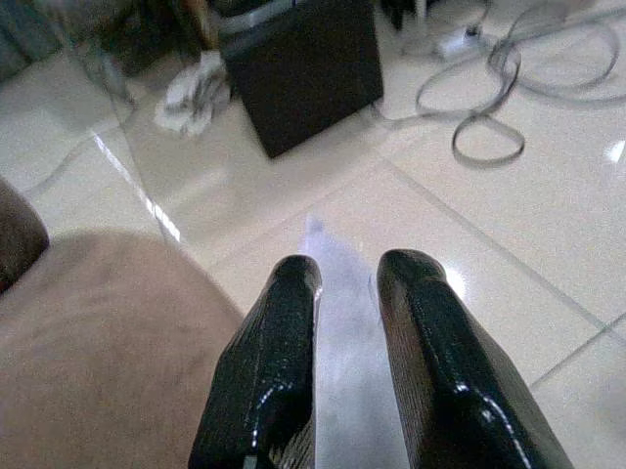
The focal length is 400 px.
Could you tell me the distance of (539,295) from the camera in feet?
2.129

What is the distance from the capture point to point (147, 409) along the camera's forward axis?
288mm

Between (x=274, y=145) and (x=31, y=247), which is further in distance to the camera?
(x=274, y=145)

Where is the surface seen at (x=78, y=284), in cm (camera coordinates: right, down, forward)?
(-23.9, 5.0, 39.9)

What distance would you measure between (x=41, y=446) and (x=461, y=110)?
38.78 inches

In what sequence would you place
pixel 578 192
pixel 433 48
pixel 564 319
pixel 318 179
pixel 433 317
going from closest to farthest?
pixel 433 317, pixel 564 319, pixel 578 192, pixel 318 179, pixel 433 48

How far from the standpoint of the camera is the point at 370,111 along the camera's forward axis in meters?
1.055

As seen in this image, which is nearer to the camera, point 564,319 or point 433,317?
point 433,317

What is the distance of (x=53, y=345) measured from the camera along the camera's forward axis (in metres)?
0.343

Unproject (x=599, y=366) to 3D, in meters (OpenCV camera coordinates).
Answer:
(0.401, 0.186, 0.563)

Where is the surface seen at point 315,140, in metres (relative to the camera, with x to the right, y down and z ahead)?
(-0.003, -0.248, 1.036)

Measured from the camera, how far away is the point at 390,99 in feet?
3.499

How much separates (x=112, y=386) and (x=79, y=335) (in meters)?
0.070

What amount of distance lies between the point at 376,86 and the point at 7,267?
0.890 m

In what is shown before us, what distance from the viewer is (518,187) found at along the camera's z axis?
0.791 m

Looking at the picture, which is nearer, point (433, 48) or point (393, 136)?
point (393, 136)

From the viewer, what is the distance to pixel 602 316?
1.986 ft

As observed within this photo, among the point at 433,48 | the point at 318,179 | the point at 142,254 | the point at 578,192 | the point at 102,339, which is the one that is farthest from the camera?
the point at 433,48

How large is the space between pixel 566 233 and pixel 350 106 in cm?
59.2

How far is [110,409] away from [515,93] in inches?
40.58

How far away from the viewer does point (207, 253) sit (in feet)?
2.905

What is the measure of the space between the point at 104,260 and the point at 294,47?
66.3cm

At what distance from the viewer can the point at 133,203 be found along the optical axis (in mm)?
1075
